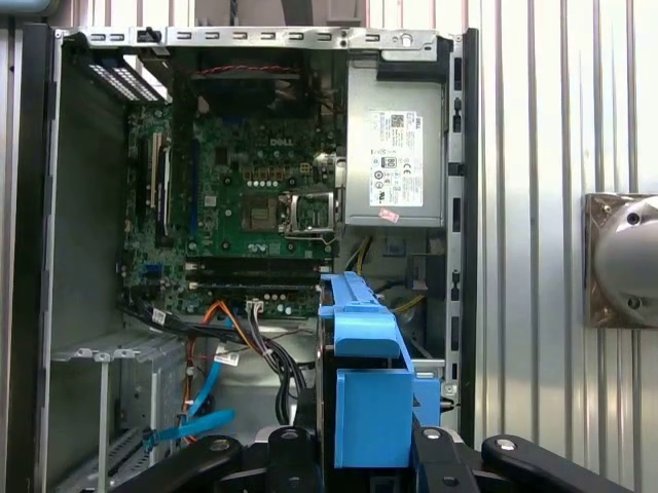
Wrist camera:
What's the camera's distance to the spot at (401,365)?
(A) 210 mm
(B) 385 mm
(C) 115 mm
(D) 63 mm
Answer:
(C)
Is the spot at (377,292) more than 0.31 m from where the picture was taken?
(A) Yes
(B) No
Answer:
(A)
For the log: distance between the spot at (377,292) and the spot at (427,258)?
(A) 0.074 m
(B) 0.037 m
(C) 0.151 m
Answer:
(C)
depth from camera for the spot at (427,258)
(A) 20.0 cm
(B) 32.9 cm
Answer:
(B)
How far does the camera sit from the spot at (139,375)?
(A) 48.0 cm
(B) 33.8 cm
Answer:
(A)
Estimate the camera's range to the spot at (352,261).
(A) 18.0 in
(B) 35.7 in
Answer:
(A)
